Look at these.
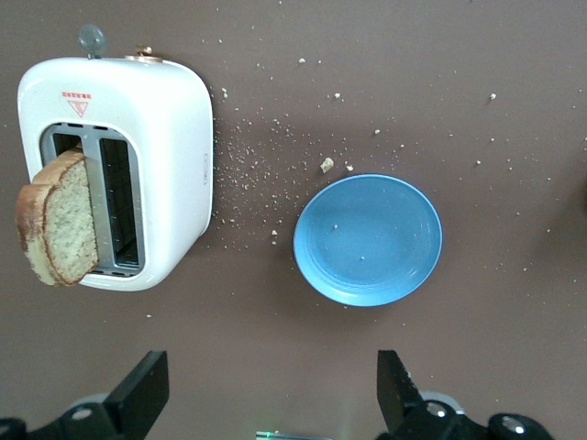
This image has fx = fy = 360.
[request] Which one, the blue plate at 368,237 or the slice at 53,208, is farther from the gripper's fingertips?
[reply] The blue plate
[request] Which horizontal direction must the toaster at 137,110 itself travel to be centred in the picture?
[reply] Right
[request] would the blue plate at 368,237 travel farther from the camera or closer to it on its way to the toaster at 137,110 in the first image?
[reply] Closer
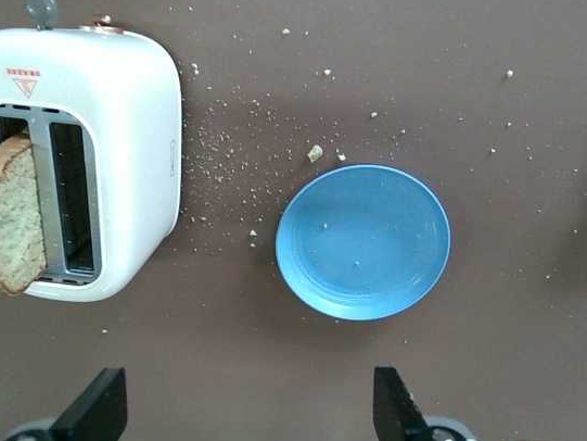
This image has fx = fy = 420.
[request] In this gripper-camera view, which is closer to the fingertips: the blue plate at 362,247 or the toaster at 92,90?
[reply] The toaster
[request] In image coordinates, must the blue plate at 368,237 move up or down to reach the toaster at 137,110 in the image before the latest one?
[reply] Up
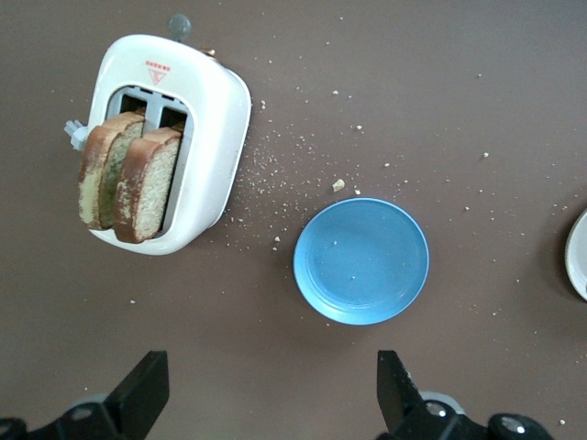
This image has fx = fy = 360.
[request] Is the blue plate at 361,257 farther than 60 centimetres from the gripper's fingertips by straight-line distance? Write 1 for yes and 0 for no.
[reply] 0
